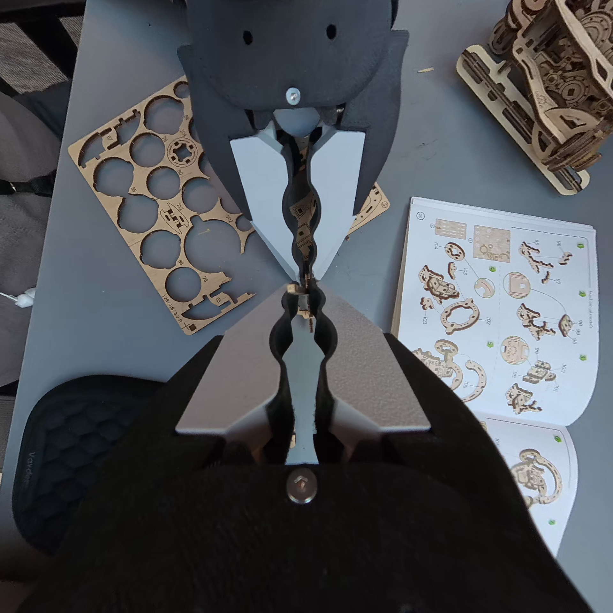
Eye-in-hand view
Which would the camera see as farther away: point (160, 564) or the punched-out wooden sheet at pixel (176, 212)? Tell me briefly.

The punched-out wooden sheet at pixel (176, 212), by depth.

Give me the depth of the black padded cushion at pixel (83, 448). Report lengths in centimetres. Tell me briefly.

It's 17.7cm away.

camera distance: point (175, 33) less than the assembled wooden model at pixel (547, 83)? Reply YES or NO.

NO

